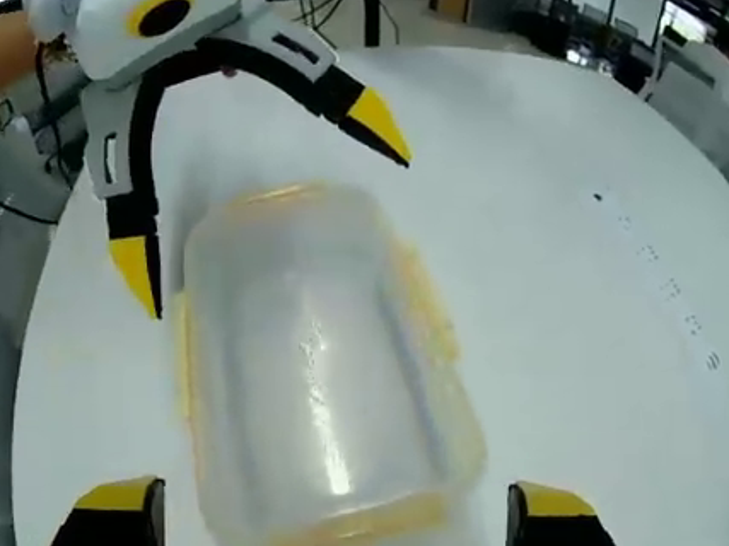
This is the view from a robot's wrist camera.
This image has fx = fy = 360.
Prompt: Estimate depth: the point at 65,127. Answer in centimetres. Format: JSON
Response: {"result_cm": 109.5}

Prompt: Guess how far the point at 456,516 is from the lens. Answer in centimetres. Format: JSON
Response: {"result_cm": 15.8}

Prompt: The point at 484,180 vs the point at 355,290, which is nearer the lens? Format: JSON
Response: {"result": "point at 355,290"}

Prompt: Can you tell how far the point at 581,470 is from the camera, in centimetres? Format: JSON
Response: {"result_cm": 17.0}

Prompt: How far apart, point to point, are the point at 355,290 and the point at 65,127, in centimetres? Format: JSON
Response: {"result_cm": 168.6}

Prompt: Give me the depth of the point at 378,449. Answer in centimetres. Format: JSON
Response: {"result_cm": 18.2}

